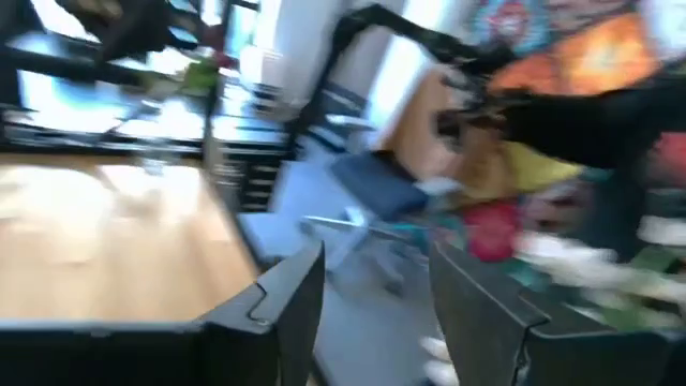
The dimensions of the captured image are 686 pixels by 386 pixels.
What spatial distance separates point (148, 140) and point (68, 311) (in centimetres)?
40.1

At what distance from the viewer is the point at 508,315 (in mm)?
62

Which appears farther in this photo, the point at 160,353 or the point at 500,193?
the point at 500,193

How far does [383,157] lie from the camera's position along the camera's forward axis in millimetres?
2281

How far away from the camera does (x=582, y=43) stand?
1552mm

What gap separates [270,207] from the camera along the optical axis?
3.590 ft

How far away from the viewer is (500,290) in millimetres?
71

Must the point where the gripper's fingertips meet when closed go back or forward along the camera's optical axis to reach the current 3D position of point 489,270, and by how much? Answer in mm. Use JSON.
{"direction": "back", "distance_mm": 29}

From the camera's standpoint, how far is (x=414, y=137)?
2201 millimetres

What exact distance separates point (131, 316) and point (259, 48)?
3203 millimetres

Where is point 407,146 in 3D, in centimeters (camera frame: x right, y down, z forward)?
(39.7, -32.6, 224.6)

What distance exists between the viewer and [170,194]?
27.60 inches

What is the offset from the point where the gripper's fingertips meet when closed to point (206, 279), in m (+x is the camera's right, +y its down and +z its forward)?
(-0.239, 0.116, 0.456)

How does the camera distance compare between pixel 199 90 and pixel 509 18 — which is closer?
pixel 199 90

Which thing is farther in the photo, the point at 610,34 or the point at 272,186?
the point at 610,34

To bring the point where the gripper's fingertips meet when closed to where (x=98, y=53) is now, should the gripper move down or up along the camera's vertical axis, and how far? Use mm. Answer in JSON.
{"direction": "up", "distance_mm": 132}

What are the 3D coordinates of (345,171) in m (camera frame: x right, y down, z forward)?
(-0.004, -0.149, 2.011)

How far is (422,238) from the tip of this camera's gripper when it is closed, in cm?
252.9

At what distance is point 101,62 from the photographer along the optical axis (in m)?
0.269

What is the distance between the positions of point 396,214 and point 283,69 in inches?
85.94

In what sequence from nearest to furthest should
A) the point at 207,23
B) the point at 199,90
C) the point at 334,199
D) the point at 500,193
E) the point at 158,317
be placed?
1. the point at 207,23
2. the point at 158,317
3. the point at 199,90
4. the point at 500,193
5. the point at 334,199

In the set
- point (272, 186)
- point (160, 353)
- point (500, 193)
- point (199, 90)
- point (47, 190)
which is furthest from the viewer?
point (500, 193)

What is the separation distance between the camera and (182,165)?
0.799 m

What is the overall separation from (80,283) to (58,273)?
3.4 cm

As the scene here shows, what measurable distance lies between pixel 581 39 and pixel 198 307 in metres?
1.867

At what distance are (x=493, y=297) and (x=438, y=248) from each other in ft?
0.098

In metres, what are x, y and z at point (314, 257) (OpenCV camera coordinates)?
(-0.008, 0.016, 0.091)
